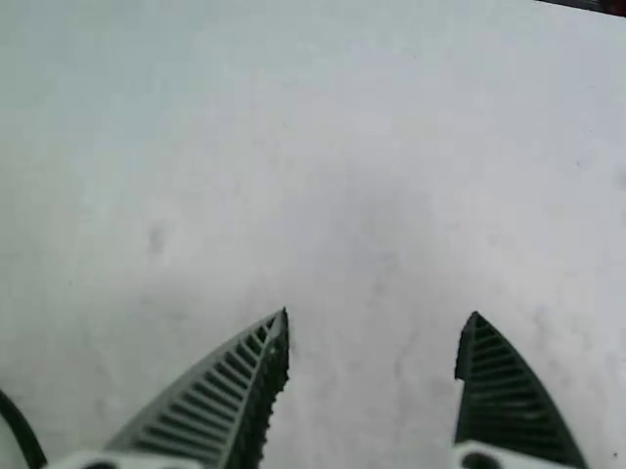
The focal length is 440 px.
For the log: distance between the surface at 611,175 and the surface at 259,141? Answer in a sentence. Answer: The 3D distance between the surface at 611,175 and the surface at 259,141 comes to 7.8 in.
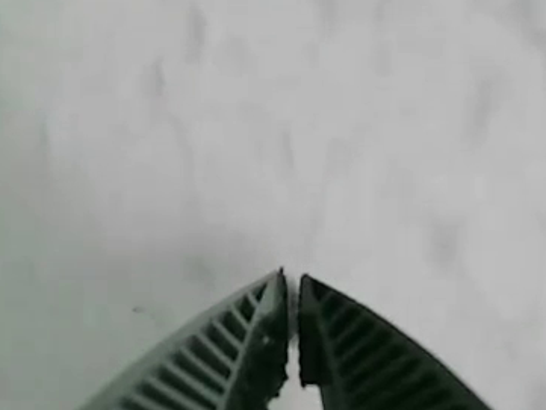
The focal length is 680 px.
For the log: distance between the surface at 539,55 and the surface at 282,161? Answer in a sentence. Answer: The 3D distance between the surface at 539,55 and the surface at 282,161 comes to 2.4 in.
